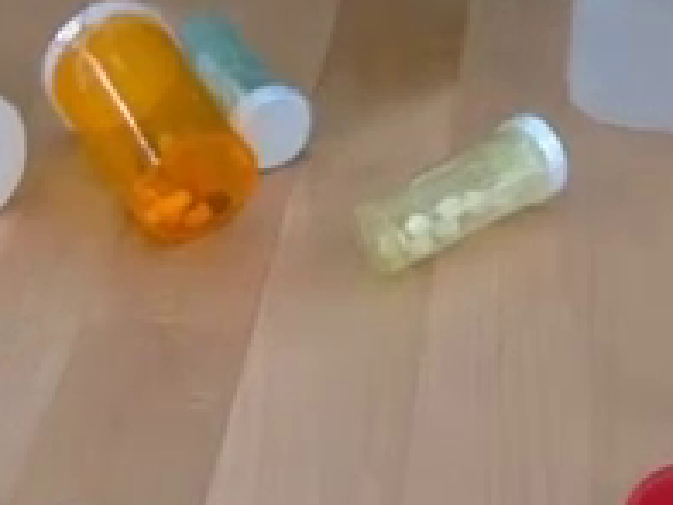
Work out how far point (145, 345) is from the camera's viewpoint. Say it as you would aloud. Thirty-one centimetres
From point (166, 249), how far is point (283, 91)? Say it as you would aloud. Six centimetres
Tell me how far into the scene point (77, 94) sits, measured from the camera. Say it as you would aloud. Thirty-four centimetres
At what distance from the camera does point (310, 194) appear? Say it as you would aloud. Thirty-six centimetres
